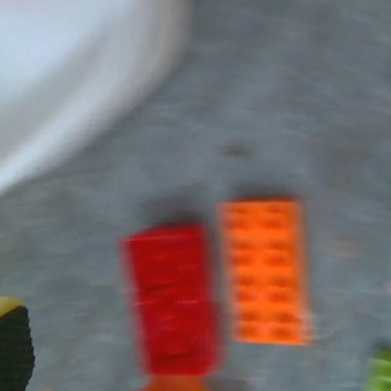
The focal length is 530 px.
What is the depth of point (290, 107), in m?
0.232
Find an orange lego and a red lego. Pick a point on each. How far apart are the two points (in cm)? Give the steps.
Orange lego: at (265, 269), depth: about 22.9 cm
Red lego: at (170, 296), depth: about 23.4 cm
Gap across the image: about 4.4 cm
Depth gap = 23.4 - 22.9 = 0.5 cm
Distance = sqrt(gap across the image^2 + depth gap^2) = sqrt(4.4^2 + 0.5^2) = 4.4 cm
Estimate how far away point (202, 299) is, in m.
0.232
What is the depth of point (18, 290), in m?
0.287
